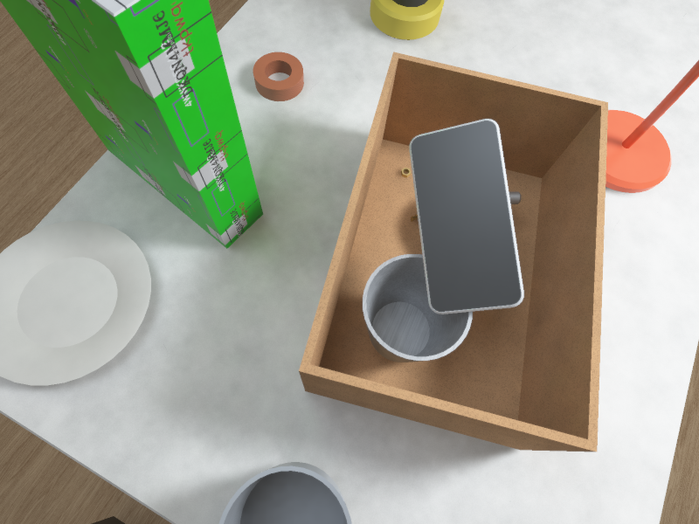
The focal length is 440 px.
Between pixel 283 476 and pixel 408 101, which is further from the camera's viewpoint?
pixel 408 101

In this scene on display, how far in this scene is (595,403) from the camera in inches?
11.70

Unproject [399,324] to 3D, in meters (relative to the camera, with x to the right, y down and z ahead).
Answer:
(0.048, 0.060, 0.427)

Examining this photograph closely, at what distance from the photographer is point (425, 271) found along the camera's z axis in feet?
1.173

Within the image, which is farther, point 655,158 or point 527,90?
point 655,158

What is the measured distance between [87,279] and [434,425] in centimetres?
35.6

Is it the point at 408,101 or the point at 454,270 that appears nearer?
the point at 454,270

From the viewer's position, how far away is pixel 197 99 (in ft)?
0.937

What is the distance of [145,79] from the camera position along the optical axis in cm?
24.4

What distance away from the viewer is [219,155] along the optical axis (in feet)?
1.126

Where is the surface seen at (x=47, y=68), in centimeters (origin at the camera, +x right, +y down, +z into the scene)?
(-108.9, -69.8, 159.8)

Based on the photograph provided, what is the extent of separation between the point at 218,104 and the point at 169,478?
304mm

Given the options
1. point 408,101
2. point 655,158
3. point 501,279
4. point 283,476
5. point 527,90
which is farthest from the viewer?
point 655,158

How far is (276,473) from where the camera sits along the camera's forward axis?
14.74 inches

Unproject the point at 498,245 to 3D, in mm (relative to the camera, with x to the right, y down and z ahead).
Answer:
(114, -12, 339)

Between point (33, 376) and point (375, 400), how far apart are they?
298 mm

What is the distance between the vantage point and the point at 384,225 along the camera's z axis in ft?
1.547

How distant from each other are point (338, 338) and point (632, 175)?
376 millimetres

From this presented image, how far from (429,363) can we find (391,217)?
15.8 centimetres

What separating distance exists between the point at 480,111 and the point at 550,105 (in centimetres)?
6.4

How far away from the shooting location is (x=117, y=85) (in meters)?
0.285

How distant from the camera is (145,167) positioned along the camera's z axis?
16.62 inches

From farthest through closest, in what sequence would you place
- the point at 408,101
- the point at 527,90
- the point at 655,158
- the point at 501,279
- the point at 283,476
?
the point at 655,158, the point at 408,101, the point at 527,90, the point at 283,476, the point at 501,279
